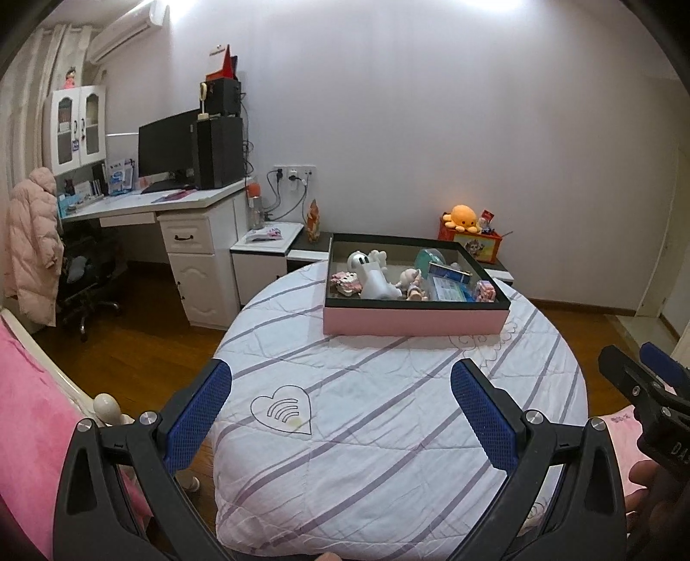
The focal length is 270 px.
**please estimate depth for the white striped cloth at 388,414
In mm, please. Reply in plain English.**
The depth at the white striped cloth at 388,414 is 256 millimeters.

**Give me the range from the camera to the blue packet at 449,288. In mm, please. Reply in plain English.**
The camera sees the blue packet at 449,288 at a depth of 415 millimeters.

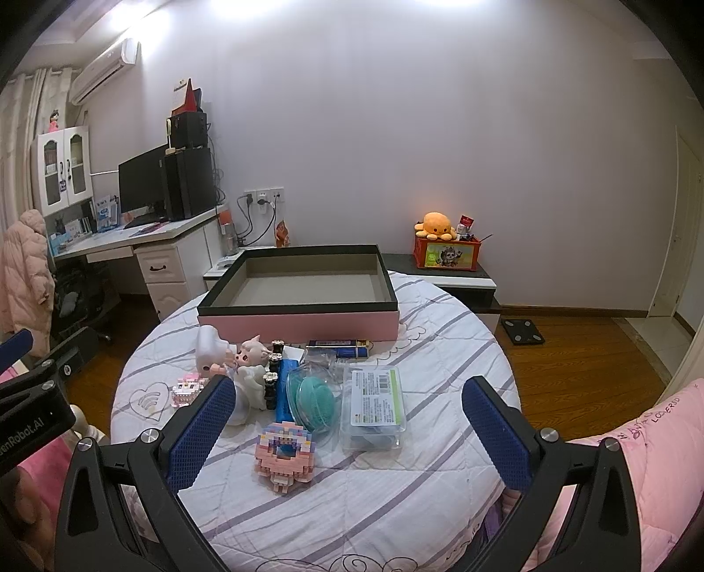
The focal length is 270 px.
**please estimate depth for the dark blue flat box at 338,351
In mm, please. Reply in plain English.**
The depth at the dark blue flat box at 338,351 is 340 millimeters.

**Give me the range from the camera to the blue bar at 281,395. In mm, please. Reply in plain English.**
The camera sees the blue bar at 281,395 at a depth of 258 millimeters.

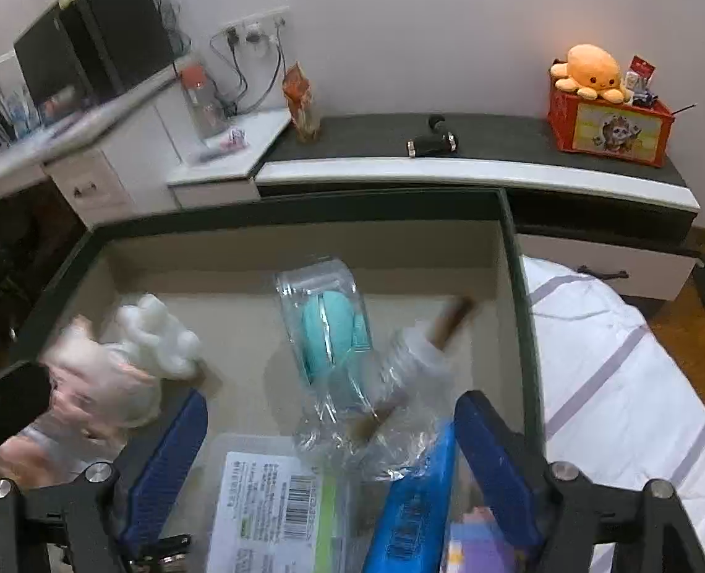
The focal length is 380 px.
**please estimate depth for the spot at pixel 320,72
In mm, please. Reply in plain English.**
The depth at the spot at pixel 320,72 is 1057 millimeters.

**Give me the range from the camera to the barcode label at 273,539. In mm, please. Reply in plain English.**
The camera sees the barcode label at 273,539 at a depth of 110 millimeters.

